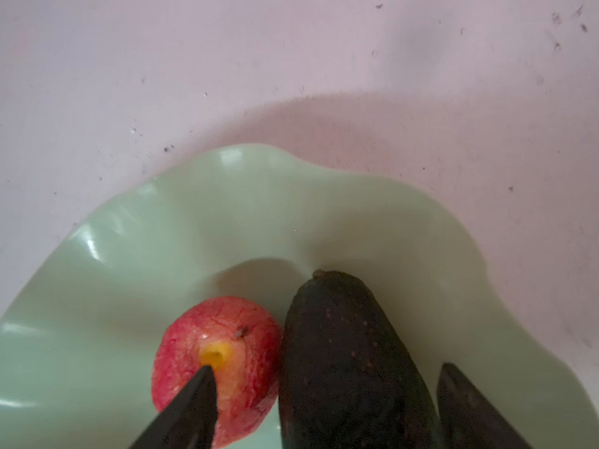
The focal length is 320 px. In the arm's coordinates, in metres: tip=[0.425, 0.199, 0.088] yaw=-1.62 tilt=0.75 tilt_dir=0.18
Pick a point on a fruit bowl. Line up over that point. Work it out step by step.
Fruit bowl: pixel (246, 218)
Going straight down, the gripper lands at: (327, 370)
Error right in the picture ~ -0.039 m
Error up in the picture ~ 0.054 m
Picture right, in the arm's axes = (cos(yaw), sin(yaw)) = (cos(-1.62), sin(-1.62)) = (-0.049, -0.999)
Picture up, in the arm's axes = (-sin(yaw), cos(yaw)) = (0.999, -0.049)
Move = error right * picture right + error up * picture up = -0.039 * (-0.049, -0.999) + 0.054 * (0.999, -0.049) = (0.056, 0.036) m
Target = tip + move = (0.425, 0.199) + (0.056, 0.036) = (0.481, 0.235) m
Length of the move = sqrt(0.056**2 + 0.036**2) = 0.067 m
Already lined up (within 0.02 m)? 0.067 >= 0.02, so no
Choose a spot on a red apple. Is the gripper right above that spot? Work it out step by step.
Red apple: pixel (224, 335)
Going straight down, the gripper lands at: (327, 370)
Error right in the picture ~ -0.044 m
Error up in the picture ~ 0.009 m
Picture right, in the arm's axes = (cos(yaw), sin(yaw)) = (cos(-1.62), sin(-1.62)) = (-0.049, -0.999)
Picture up, in the arm's axes = (-sin(yaw), cos(yaw)) = (0.999, -0.049)
Move = error right * picture right + error up * picture up = -0.044 * (-0.049, -0.999) + 0.009 * (0.999, -0.049) = (0.011, 0.044) m
Target = tip + move = (0.425, 0.199) + (0.011, 0.044) = (0.436, 0.243) m
Length of the move = sqrt(0.011**2 + 0.044**2) = 0.045 m
Lined up (within 0.02 m)? 0.045 >= 0.02, so no
